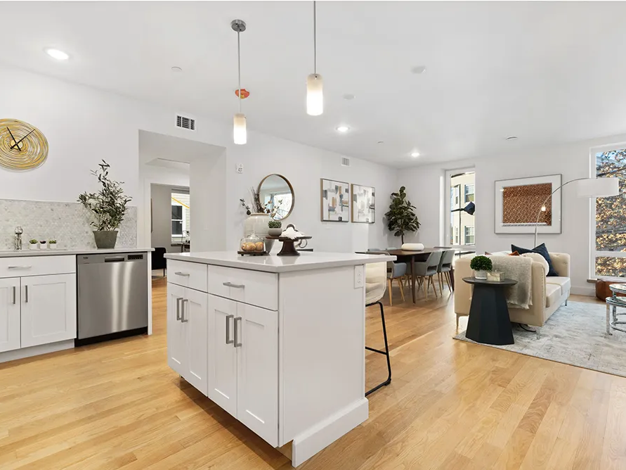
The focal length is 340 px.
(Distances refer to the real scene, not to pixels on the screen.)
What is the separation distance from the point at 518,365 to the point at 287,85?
331 centimetres

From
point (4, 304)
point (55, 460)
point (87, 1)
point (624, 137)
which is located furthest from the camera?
point (624, 137)

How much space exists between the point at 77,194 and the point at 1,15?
1.57m

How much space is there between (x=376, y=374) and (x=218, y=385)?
1.22 meters

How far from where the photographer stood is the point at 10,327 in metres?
2.62

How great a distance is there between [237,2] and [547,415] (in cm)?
319

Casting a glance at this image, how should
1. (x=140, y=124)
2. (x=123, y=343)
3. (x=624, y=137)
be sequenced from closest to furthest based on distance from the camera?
(x=123, y=343) < (x=140, y=124) < (x=624, y=137)

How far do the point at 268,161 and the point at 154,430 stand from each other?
13.8ft

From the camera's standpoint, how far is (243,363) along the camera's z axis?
1602 millimetres

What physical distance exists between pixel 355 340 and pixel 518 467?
869 millimetres

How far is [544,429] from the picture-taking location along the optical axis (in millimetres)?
1823

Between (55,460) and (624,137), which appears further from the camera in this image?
(624,137)

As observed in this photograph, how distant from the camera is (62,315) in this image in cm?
290

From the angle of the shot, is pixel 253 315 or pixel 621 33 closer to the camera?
pixel 253 315

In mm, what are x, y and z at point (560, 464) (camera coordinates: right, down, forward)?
(1102, 1026, 1550)

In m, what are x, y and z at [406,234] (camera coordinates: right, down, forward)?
(2.16, -0.01, 7.94)

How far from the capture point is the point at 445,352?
295 centimetres

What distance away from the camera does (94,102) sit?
3.49 m

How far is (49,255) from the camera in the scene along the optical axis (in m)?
2.81

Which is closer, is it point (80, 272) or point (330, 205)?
point (80, 272)

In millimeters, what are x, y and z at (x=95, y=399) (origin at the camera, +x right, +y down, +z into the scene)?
(-1366, 1031, 2052)

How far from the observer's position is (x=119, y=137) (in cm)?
368

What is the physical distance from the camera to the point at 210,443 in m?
1.64
